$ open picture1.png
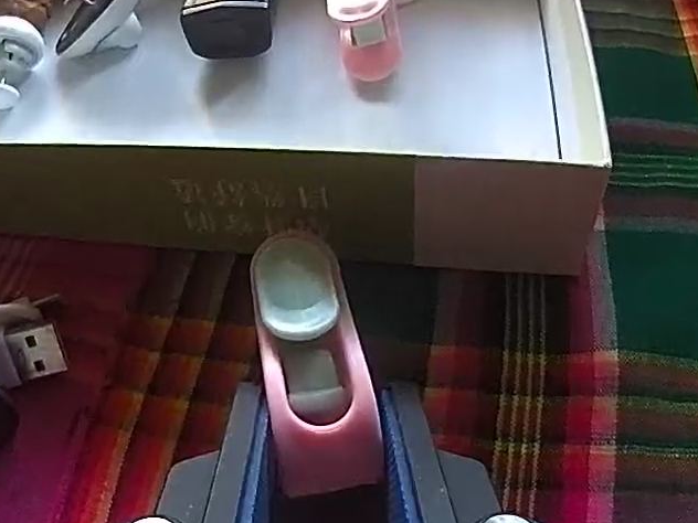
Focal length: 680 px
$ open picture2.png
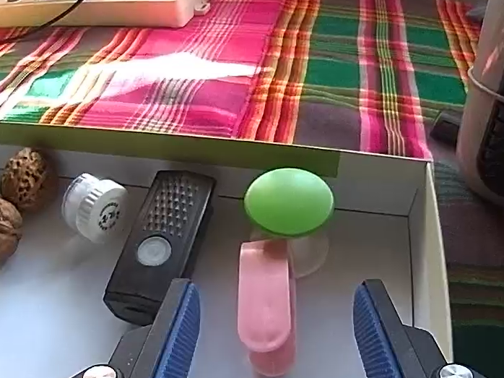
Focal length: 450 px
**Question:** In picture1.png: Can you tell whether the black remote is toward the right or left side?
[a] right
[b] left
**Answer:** b

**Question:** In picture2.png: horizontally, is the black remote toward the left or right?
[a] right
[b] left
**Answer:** b

